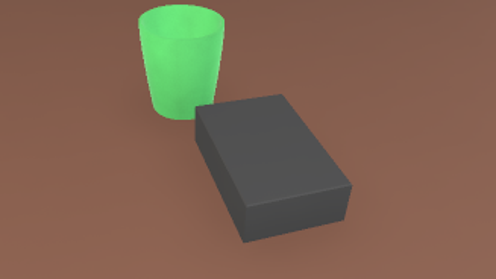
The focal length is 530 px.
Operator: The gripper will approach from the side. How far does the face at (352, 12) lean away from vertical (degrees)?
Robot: roughly 90°
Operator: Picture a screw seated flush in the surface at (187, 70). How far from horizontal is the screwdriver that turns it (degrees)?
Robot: roughly 6°
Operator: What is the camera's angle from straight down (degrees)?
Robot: roughly 54°
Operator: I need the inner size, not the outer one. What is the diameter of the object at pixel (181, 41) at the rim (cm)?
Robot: roughly 5.4 centimeters
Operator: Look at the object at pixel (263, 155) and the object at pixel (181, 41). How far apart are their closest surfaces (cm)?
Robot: roughly 2.2 centimeters
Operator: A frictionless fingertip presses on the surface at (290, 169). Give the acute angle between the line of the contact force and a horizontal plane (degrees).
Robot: roughly 90°
